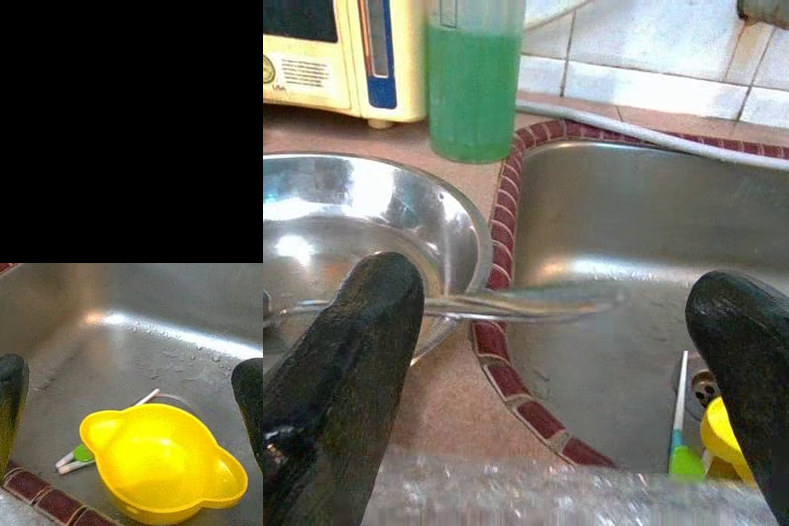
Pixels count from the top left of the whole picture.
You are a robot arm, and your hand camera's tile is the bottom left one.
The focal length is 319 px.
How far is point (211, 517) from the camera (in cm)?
27.1
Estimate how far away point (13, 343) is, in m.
0.371
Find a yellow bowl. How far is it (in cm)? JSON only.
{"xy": [161, 460], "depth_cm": 28.8}
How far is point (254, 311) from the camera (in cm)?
36.2
